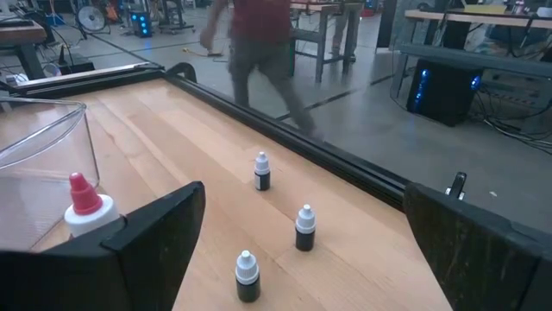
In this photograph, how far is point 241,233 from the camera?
0.901 ft

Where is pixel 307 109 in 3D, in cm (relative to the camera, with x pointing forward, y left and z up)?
(218.1, -24.2, 36.9)

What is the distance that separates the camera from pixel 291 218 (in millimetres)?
291

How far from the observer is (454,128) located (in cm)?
188.9

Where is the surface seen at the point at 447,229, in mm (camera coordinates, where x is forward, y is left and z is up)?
(81, -50, -21)

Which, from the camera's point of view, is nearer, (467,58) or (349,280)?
(349,280)

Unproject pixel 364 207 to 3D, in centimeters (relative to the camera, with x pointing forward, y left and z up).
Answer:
(30.4, -9.6, -5.6)

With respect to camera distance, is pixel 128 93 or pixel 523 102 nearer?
pixel 128 93

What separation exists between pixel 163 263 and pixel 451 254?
0.082 metres

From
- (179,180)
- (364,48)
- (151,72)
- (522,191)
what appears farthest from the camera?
(364,48)

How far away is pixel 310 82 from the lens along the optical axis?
2486mm

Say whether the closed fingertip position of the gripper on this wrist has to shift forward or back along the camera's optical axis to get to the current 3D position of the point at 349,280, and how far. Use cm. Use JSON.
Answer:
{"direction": "forward", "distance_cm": 12.1}

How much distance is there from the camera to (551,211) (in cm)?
122.5

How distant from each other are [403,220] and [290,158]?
6.49 inches

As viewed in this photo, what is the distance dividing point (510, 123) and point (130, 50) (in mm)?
3751

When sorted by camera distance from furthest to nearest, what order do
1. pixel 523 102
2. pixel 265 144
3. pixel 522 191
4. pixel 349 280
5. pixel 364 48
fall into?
pixel 364 48
pixel 523 102
pixel 522 191
pixel 265 144
pixel 349 280

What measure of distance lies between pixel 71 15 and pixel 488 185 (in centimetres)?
465.1

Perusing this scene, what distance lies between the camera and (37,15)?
303.9 cm

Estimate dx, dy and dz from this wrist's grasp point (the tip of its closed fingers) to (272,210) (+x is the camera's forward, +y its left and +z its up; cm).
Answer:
(19.2, 1.4, -4.0)

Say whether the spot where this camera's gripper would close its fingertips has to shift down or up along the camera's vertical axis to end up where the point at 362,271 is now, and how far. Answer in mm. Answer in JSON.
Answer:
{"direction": "down", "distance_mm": 80}

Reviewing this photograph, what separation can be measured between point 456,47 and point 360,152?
1.025 metres

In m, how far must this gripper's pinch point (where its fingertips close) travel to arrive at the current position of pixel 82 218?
0.147

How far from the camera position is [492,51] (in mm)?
1695

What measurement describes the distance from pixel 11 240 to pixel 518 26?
82.62 inches

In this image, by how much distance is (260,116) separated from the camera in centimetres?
47.6

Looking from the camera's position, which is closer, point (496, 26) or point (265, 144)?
point (265, 144)

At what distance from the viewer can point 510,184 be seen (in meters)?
1.383
